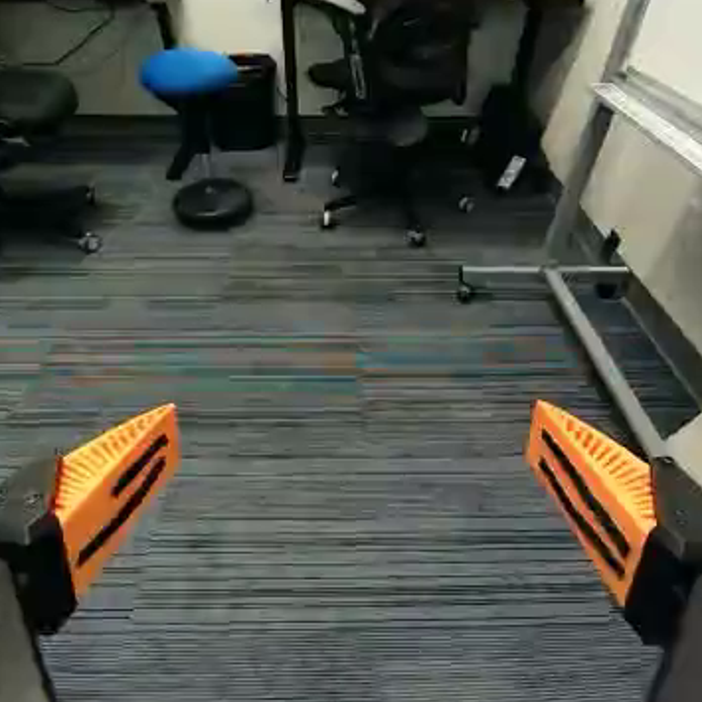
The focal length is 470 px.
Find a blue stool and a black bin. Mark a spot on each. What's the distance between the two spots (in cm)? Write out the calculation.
Blue stool: at (186, 80), depth ≈ 151.4 cm
Black bin: at (248, 125), depth ≈ 239.1 cm
Difference across the image ≈ 19.9 cm
Depth difference = 239.1 - 151.4 = 87.7 cm
Distance = √(difference across the image² + depth difference²) = √(19.9² + 87.7²) = 89.9 cm
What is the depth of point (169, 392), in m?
1.274
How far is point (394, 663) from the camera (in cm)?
82.3
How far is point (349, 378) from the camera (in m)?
1.316
